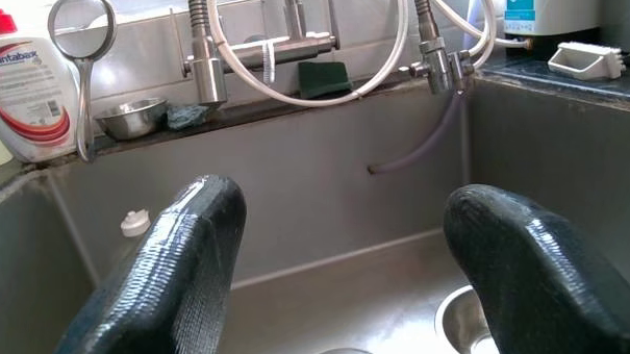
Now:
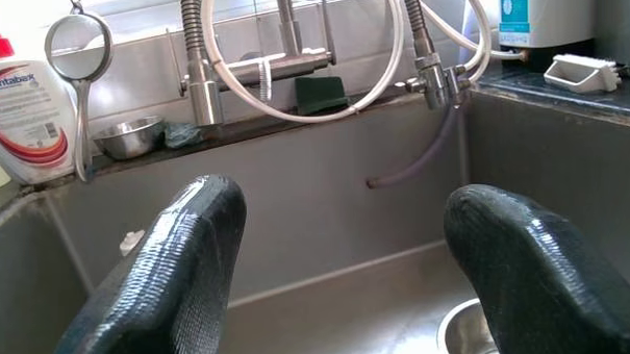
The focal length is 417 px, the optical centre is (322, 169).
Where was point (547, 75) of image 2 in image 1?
[551, 62]
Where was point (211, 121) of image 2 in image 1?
[215, 98]
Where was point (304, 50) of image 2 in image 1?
[308, 34]
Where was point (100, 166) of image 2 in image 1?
[102, 146]
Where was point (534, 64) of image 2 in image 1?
[538, 52]
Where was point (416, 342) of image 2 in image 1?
[413, 325]
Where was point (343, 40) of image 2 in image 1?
[347, 24]
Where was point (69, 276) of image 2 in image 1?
[70, 254]
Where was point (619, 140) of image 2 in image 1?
[621, 126]
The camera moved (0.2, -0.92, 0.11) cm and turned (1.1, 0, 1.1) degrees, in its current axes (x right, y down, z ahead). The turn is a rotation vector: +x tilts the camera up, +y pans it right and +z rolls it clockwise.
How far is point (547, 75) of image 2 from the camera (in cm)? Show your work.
In image 1: (551, 62)
Lens distortion: small
Without the rotation = (551, 62) rotated by (-1.1, 0, -1.1) degrees = (548, 66)
Disparity in y = 66 − 75 = -9 px, too small to triangulate
Estimated depth ≈ 42.7 cm
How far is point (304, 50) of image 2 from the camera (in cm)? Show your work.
In image 1: (308, 34)
Lens distortion: small
Without the rotation = (308, 34) rotated by (-1.1, 0, -1.1) degrees = (306, 43)
Disparity in y = 43 − 50 = -7 px, too small to triangulate
Estimated depth ≈ 50.0 cm
